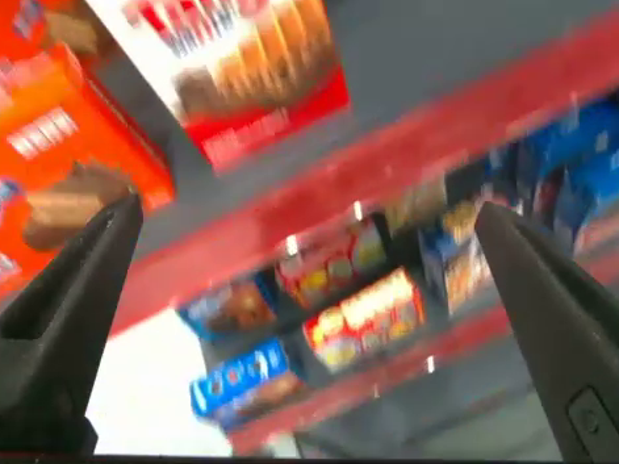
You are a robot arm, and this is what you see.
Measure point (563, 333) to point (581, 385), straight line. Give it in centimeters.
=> around 1.0cm
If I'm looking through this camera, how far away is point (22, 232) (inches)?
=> around 9.6in
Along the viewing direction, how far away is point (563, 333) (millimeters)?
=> around 89mm
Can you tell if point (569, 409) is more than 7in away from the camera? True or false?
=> false
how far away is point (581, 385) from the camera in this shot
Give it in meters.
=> around 0.084m
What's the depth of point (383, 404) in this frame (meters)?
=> around 1.039m
